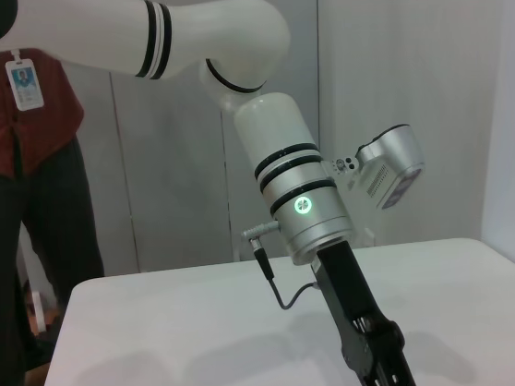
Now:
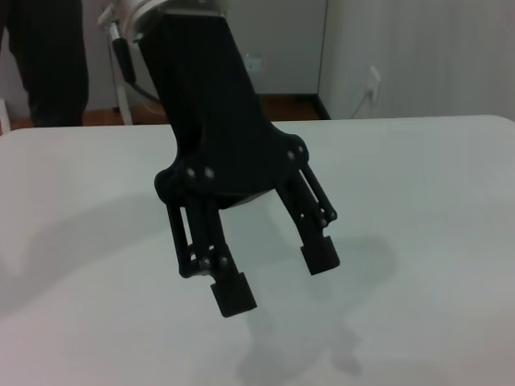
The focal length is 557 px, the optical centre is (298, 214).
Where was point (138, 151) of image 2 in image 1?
[182, 284]
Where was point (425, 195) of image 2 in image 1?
[412, 294]
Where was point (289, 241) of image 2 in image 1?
[307, 332]
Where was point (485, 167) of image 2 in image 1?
[460, 273]
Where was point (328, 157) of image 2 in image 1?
hidden
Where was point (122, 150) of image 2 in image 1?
[170, 284]
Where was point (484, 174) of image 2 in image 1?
[458, 277]
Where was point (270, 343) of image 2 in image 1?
out of view
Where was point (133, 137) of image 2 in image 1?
[177, 274]
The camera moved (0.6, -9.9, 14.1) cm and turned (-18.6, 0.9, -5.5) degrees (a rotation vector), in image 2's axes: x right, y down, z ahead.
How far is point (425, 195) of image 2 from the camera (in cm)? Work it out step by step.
In image 1: (412, 294)
Lens distortion: small
Corrected for the turn = (412, 294) rotated by (18.6, -0.9, 5.5) degrees = (404, 122)
Parallax in y = 122 − 195 = -73 px
Pixels from centre = 122 − 214 = -92 px
Depth = (focal length × move down − pixels from centre × move ahead) ÷ parallax = (557 × (-9.9) − (-92) × 14.1) ÷ (-73) = (-5514.3 − (-1297.2)) ÷ (-73) = -4217.1 ÷ (-73) = 57.8 cm
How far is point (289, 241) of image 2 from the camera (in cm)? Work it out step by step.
In image 1: (307, 332)
Lens distortion: small
Corrected for the turn = (307, 332) rotated by (18.6, -0.9, 5.5) degrees = (296, 149)
Parallax in y = 149 − 241 = -92 px
Pixels from centre = 149 − 214 = -65 px
Depth = (focal length × move down − pixels from centre × move ahead) ÷ parallax = (557 × (-9.9) − (-65) × 14.1) ÷ (-92) = (-5514.3 − (-916.5)) ÷ (-92) = -4597.8 ÷ (-92) = 50.0 cm
